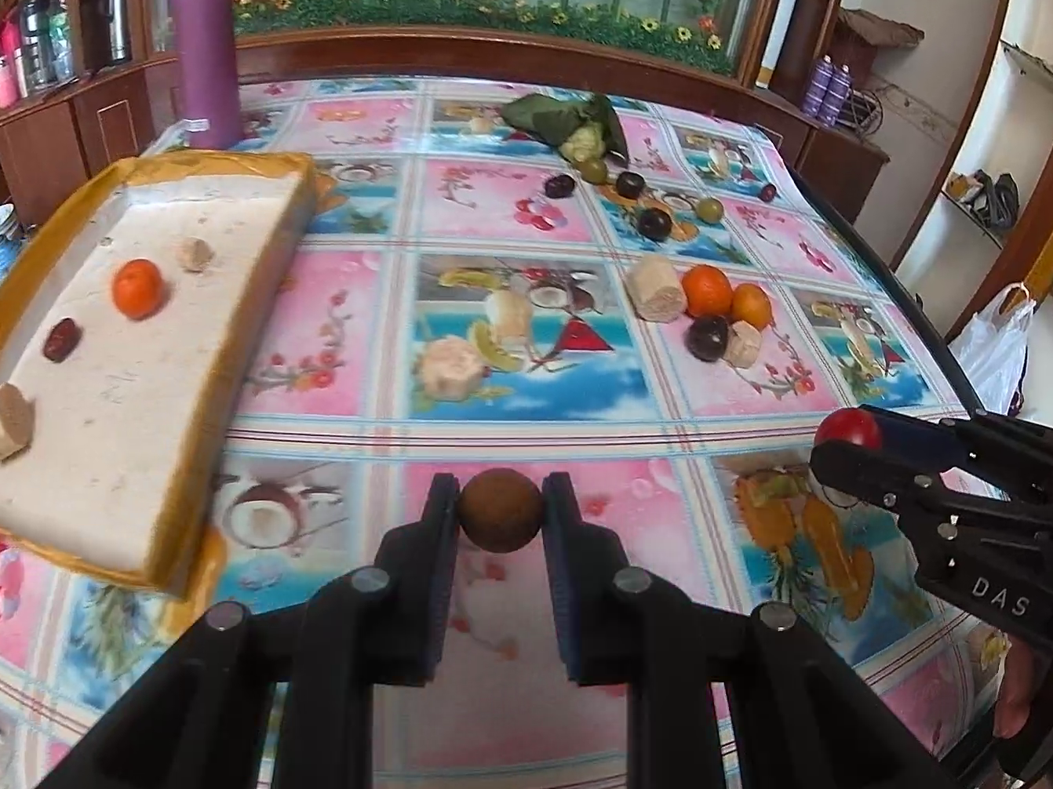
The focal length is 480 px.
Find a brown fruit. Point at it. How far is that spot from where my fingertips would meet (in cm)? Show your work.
Where the fingertips would meet: at (496, 488), depth ≈ 13.1 cm
Brown fruit: at (500, 511), depth ≈ 10.9 cm
Ahead = object depth − fingertip depth = 10.9 − 13.1 = -2.2 cm
Right of the fingertips ≈ 0.1 cm
Down from the fingertips ≈ 0.0 cm
Distance = √(ahead² + right² + down²) = √((-2.2)² + 0.1² + 0.0²) = 2.2 cm
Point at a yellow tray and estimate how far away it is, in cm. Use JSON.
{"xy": [247, 325], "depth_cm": 21.0}
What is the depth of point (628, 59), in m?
1.098
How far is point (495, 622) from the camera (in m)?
0.158
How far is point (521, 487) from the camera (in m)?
0.112
